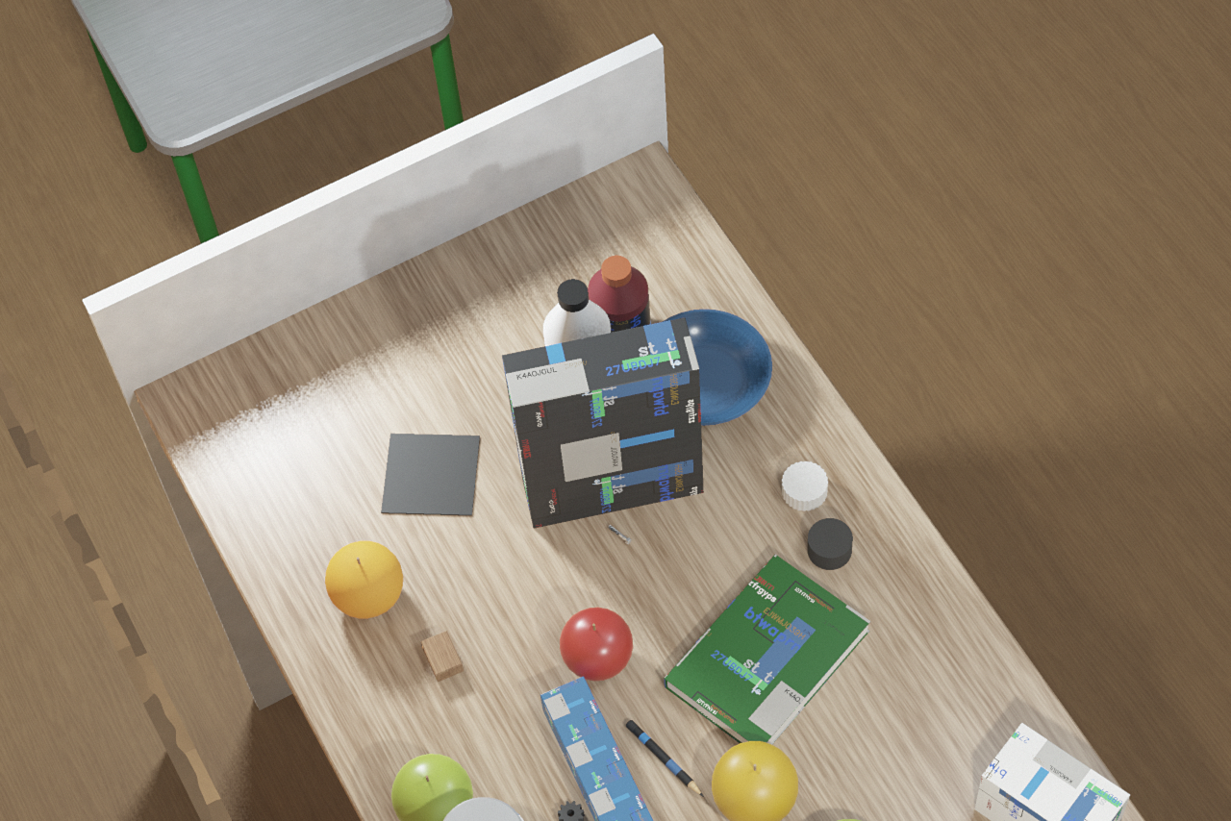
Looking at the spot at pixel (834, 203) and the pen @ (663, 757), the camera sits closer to the pen @ (663, 757).
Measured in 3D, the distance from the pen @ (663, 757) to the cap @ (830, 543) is 27cm.
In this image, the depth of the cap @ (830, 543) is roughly 241cm.
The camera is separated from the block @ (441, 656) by 238cm.
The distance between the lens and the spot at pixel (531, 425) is 229cm.
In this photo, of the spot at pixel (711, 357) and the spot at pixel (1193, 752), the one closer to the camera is the spot at pixel (711, 357).
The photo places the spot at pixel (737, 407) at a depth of 251cm.
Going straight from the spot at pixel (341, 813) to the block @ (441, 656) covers 88cm.
